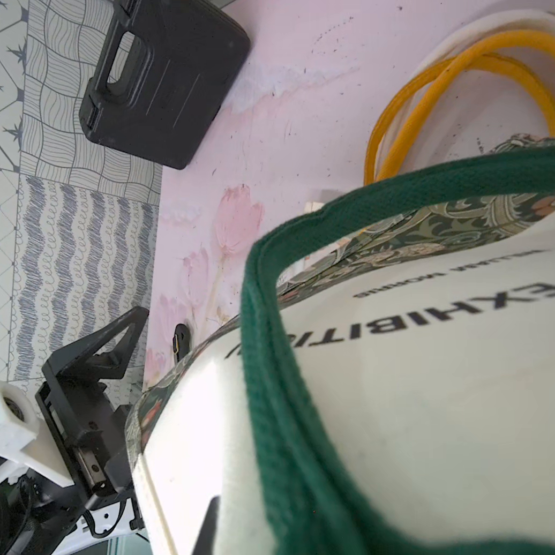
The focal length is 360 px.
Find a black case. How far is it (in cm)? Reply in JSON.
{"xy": [145, 114], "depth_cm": 55.9}
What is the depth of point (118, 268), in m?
0.77
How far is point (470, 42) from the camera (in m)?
0.33
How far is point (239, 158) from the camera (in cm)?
58.3
